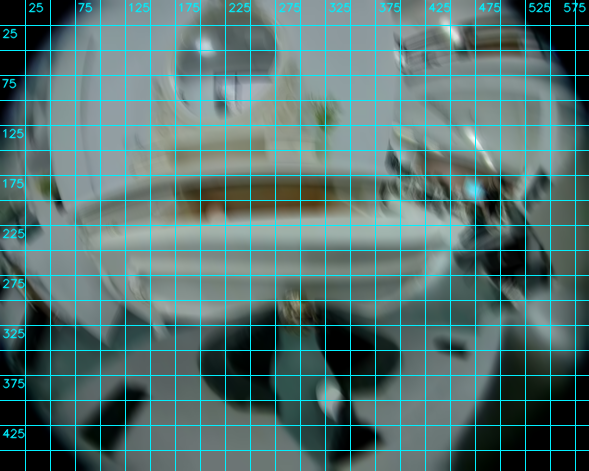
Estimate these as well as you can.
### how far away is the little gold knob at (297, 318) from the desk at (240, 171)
~221 millimeters

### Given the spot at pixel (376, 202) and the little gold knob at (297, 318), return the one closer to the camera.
The little gold knob at (297, 318)

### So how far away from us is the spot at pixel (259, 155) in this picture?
~483 millimeters

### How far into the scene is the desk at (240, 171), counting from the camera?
~206 millimeters

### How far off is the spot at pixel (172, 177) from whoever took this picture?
~184 millimeters

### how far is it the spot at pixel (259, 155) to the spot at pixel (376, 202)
~446 millimeters

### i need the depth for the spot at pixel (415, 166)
~4743 millimeters

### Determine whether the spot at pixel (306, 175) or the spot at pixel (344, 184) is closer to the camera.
The spot at pixel (306, 175)

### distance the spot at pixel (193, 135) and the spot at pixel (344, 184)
~623 millimeters

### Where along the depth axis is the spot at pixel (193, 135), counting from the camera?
~419 millimeters

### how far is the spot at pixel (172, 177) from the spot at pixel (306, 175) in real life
~236 millimeters

